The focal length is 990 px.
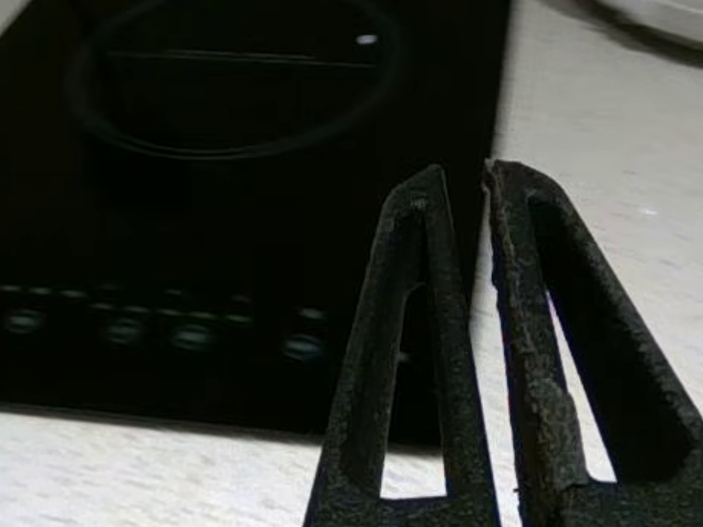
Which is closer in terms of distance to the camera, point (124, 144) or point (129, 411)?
point (129, 411)

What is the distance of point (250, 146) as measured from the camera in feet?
1.69

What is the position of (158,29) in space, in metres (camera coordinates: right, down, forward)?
(-0.116, -0.142, 0.605)

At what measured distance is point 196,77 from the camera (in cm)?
56.5

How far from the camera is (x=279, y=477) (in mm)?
379

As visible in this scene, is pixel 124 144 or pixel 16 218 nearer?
pixel 16 218

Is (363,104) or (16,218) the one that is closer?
(16,218)

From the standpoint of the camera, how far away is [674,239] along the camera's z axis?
1.485ft

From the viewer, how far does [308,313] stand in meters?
0.43

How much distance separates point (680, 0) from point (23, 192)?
0.36 m

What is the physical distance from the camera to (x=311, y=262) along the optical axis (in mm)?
451

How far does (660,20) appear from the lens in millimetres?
537

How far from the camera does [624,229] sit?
45.9 cm

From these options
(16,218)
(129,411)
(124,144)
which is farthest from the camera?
(124,144)

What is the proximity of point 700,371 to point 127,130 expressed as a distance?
31.6 cm

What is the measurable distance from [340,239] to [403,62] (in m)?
0.15

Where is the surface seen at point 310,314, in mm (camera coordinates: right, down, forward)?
(-17, 22, 428)

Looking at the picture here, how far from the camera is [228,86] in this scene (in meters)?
0.56

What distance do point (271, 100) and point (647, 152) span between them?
7.98 inches

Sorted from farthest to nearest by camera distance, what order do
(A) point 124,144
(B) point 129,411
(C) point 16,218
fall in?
(A) point 124,144
(C) point 16,218
(B) point 129,411

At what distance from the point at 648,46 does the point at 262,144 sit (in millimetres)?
234

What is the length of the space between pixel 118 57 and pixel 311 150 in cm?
15.5

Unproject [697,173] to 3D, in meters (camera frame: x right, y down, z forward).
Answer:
(0.174, -0.044, 0.485)
